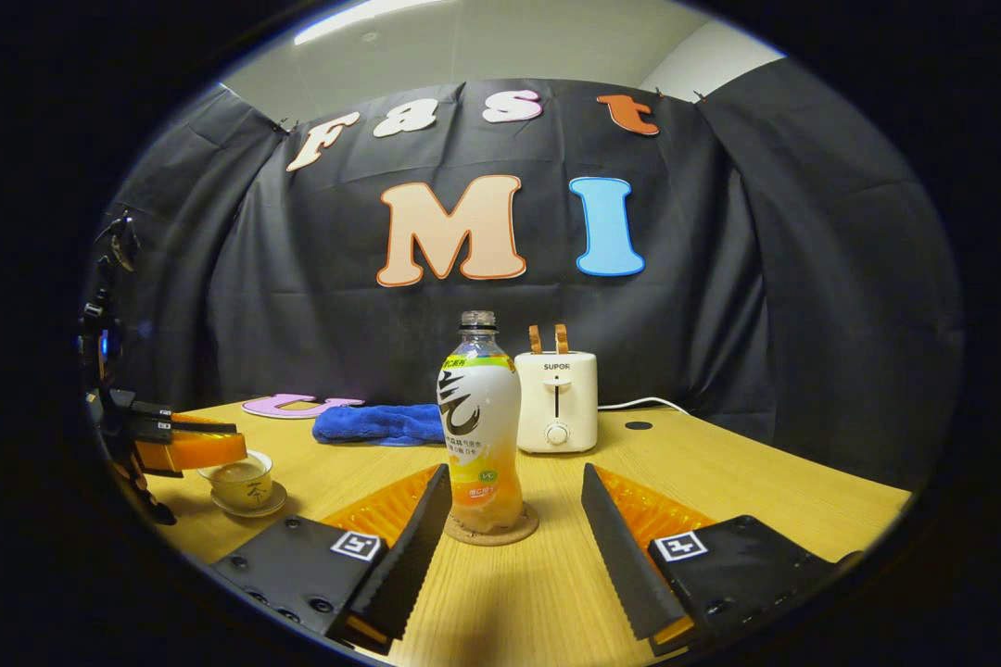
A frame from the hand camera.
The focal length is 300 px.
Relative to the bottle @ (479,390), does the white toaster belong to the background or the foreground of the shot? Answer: the background
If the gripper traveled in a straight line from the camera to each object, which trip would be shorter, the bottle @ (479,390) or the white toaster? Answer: the bottle
